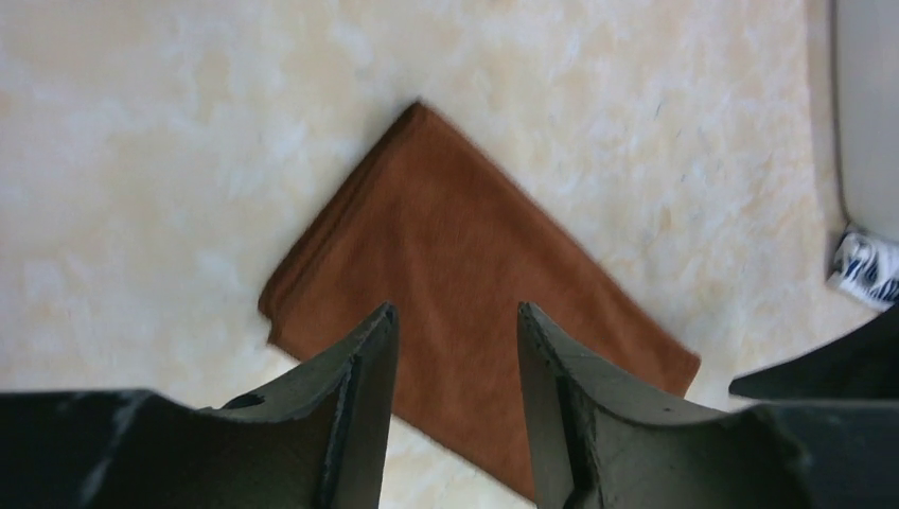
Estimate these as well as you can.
Relative to the gripper, is the brown towel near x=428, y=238 on the left? (yes/no)
yes
The brown towel — how far ahead of the fingertips along the approach axis? Use inches. Reply in plain English.
Roughly 3.7 inches.
